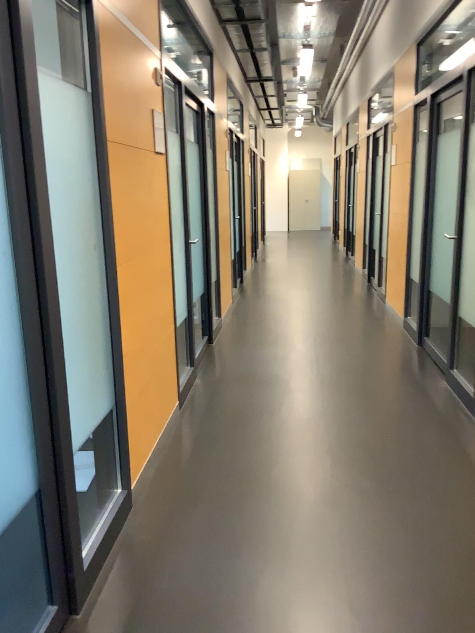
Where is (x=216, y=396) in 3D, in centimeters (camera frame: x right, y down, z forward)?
(-14, 55, 383)

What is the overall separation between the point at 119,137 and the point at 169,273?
1033 millimetres

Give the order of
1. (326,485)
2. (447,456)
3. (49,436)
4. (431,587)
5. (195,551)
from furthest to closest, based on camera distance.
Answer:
(447,456) → (326,485) → (195,551) → (431,587) → (49,436)

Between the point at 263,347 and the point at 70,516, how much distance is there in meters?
3.24

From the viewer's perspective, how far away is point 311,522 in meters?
2.35

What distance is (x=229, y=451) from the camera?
3.00 m

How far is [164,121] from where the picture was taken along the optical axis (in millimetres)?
3198

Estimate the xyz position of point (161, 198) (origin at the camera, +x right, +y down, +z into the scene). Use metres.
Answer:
(-0.40, -0.62, 2.91)

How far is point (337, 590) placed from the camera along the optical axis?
6.42ft

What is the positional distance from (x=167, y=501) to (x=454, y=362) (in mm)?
2196

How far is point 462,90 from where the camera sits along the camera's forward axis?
136 inches

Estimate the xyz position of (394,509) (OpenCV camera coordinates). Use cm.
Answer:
(68, 84, 242)

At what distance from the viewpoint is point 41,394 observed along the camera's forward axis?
1.65 metres

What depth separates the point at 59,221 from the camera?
1.75m

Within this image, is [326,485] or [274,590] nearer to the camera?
[274,590]

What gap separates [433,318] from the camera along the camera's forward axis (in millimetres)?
4157

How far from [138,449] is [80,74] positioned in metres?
1.61

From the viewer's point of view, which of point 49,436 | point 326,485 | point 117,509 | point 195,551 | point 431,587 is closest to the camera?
point 49,436

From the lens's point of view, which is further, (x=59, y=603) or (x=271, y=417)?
(x=271, y=417)

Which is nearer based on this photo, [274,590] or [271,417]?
[274,590]

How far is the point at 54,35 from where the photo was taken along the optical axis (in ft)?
5.64

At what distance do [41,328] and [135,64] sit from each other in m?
1.44

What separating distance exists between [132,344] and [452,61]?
2744mm
